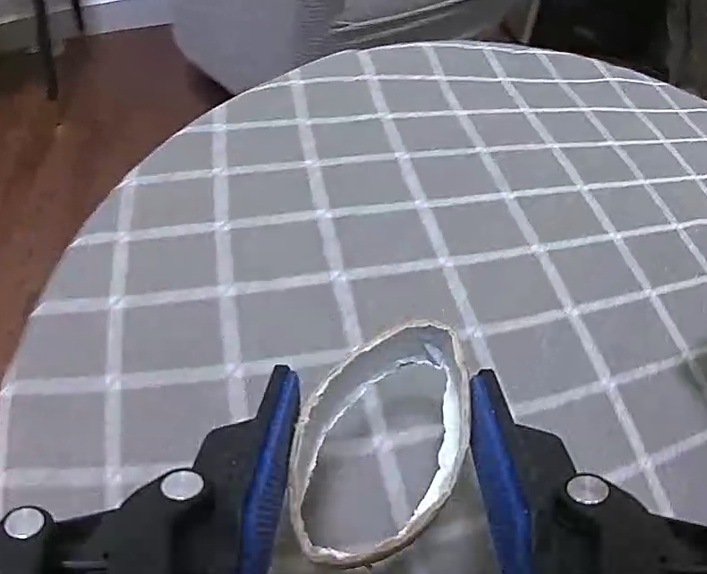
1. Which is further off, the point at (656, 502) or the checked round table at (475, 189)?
checked round table at (475, 189)
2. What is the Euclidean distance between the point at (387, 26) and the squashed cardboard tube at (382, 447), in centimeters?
87.7
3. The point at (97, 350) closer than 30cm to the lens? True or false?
True.
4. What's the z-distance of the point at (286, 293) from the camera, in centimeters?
19.2
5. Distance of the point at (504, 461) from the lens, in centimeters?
8.9
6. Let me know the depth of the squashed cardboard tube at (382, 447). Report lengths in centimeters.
15.9
